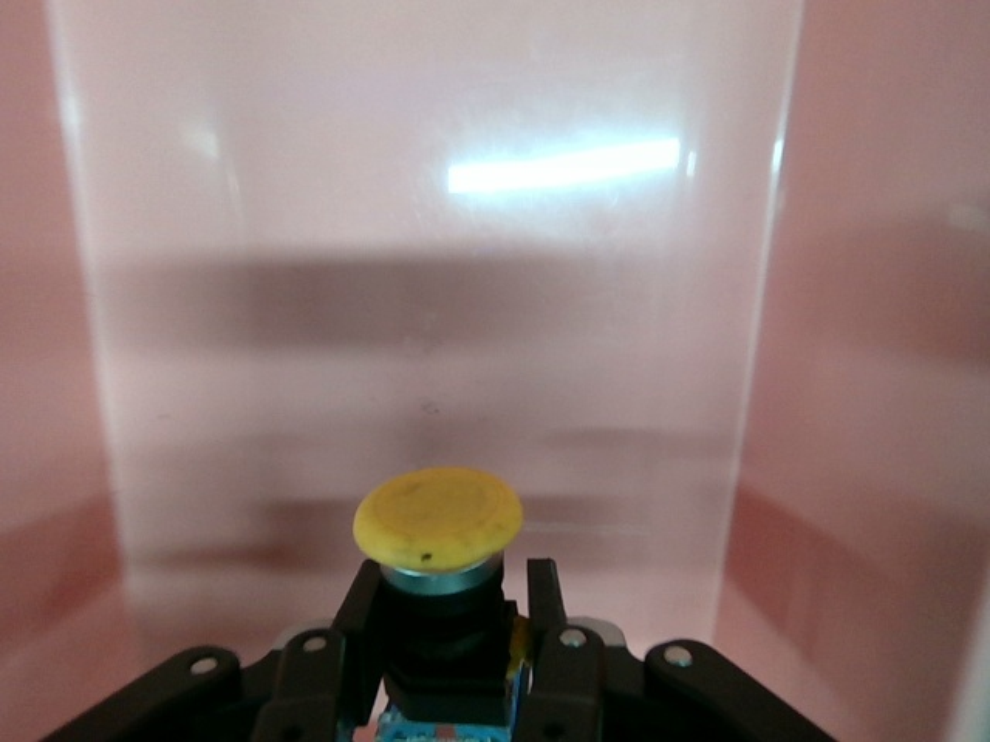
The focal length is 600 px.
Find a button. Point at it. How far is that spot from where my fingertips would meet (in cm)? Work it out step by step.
Where the fingertips would meet: at (459, 591), depth ≈ 16.4 cm
Button: at (436, 534), depth ≈ 12.8 cm
Forward = object depth − fingertip depth = 12.8 − 16.4 = -3.6 cm
Right of the fingertips ≈ -0.2 cm
Down from the fingertips ≈ -2.5 cm
Total distance = √(forward² + right² + down²) = √((-3.6)² + (-0.2)² + (-2.5)²) = 4.4 cm
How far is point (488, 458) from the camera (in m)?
0.208
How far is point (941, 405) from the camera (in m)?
0.118
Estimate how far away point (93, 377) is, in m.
0.202
